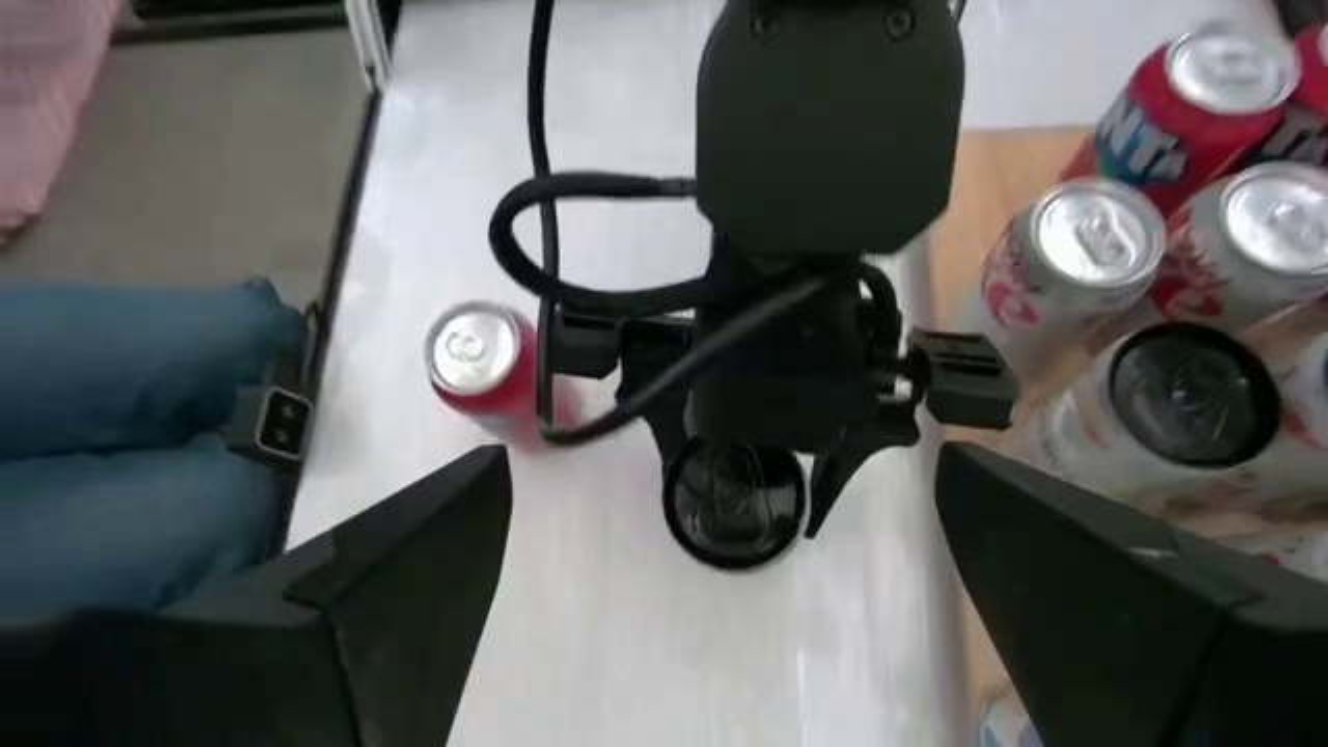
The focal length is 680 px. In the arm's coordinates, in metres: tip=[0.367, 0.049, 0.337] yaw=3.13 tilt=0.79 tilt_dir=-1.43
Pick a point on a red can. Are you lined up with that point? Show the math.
Red can: pixel (1196, 111)
Spot straight below the gripper: (764, 622)
Gap right in the image: about 0.218 m
Gap up in the image: about 0.213 m
Image right, in the arm's axes = (cos(yaw), sin(yaw)) = (cos(3.13), sin(3.13)) = (-1.000, 0.012)
Image up, in the arm's axes = (-sin(yaw), cos(yaw)) = (-0.012, -1.000)
Move = gap right * image right + gap up * image up = 0.218 * (-1.000, 0.012) + 0.213 * (-0.012, -1.000) = (-0.221, -0.210) m
Goal = tip + move = (0.367, 0.049) + (-0.221, -0.210) = (0.146, -0.161) m
Distance to move = sqrt((-0.221)^2 + (-0.210)^2) = 0.305 m
Lined up (within 0.02 m)? 0.305 >= 0.02, so no
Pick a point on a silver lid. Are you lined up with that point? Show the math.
Silver lid: pixel (472, 345)
Spot straight below the gripper: (764, 622)
Gap right in the image: about -0.144 m
Gap up in the image: about 0.132 m
Image right, in the arm's axes = (cos(yaw), sin(yaw)) = (cos(3.13), sin(3.13)) = (-1.000, 0.012)
Image up, in the arm's axes = (-sin(yaw), cos(yaw)) = (-0.012, -1.000)
Move = gap right * image right + gap up * image up = -0.144 * (-1.000, 0.012) + 0.132 * (-0.012, -1.000) = (0.142, -0.134) m
Goal = tip + move = (0.367, 0.049) + (0.142, -0.134) = (0.509, -0.085) m
Distance to move = sqrt(0.142^2 + (-0.134)^2) = 0.195 m
Lined up (within 0.02 m)? 0.195 >= 0.02, so no
